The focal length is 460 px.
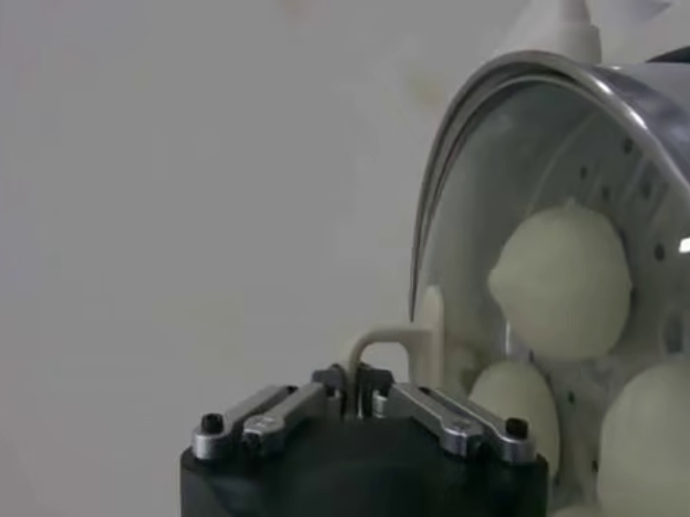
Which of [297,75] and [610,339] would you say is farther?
[297,75]

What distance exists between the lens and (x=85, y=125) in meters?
0.526

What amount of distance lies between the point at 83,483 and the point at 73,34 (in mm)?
518

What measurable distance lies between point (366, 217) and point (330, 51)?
0.207 meters

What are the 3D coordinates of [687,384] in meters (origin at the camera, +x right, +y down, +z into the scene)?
(0.108, 0.040, 0.146)

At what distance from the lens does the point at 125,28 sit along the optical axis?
54.5 centimetres

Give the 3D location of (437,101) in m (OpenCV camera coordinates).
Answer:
(0.110, -0.185, 0.550)

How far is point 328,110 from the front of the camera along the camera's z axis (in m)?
0.542

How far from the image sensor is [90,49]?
54.0 centimetres

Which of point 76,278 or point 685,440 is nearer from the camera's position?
point 685,440

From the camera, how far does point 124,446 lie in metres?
0.498

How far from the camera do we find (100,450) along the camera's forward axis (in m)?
0.496

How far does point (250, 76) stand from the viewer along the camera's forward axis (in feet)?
1.783

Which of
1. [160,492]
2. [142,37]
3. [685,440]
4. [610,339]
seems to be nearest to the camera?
[685,440]

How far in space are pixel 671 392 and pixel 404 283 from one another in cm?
37.5

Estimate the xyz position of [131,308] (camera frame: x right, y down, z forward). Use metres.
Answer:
(-0.240, 0.056, 0.512)

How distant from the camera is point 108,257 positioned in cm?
51.0

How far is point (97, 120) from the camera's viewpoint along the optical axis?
52.8cm

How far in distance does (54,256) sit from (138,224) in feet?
0.329

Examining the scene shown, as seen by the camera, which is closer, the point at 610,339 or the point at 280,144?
the point at 610,339

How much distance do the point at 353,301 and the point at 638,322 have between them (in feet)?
1.117

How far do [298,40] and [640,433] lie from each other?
536 millimetres

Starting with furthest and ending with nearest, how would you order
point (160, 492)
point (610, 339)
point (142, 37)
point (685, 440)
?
point (142, 37) > point (160, 492) > point (610, 339) > point (685, 440)
